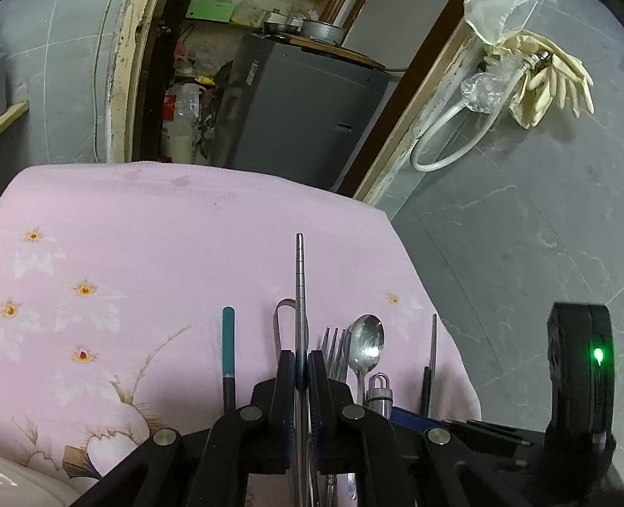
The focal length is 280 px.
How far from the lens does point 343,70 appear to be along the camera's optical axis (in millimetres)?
832

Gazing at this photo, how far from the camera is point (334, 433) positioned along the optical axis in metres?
0.071

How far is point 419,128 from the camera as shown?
0.664m

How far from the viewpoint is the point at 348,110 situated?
0.972 metres

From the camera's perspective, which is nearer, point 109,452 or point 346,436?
point 346,436

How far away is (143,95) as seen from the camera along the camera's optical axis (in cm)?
50.5

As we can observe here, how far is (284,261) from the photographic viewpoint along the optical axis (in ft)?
0.765

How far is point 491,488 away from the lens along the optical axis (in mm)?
37

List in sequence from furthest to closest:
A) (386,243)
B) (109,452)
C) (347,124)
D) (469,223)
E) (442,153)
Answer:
(347,124) > (442,153) > (469,223) > (386,243) > (109,452)

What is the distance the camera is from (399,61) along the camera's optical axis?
2.853 ft

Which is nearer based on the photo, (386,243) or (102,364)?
(102,364)

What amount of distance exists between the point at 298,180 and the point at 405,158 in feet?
1.770

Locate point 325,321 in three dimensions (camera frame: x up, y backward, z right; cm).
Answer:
(-5.3, -21.1, 1.1)

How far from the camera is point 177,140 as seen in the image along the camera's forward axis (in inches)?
50.40

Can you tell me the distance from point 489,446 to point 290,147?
1067 millimetres

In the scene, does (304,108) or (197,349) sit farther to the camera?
(304,108)

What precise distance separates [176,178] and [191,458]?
0.243 m

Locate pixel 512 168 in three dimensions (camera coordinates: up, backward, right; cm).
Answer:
(22.5, -52.4, 48.7)

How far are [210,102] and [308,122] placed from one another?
713 mm

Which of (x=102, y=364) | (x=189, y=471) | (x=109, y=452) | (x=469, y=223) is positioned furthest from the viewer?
(x=469, y=223)

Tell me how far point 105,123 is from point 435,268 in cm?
90.6

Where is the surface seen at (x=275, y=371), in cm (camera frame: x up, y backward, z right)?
(-7.6, -16.8, -2.4)

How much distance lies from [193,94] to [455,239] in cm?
136.0
